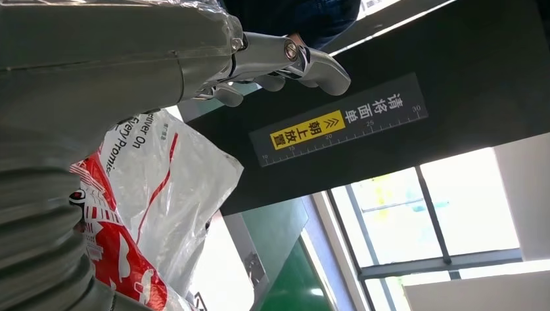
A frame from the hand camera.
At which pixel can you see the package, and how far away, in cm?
(163, 187), 20.6 centimetres
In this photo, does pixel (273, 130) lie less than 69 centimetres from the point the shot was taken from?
yes
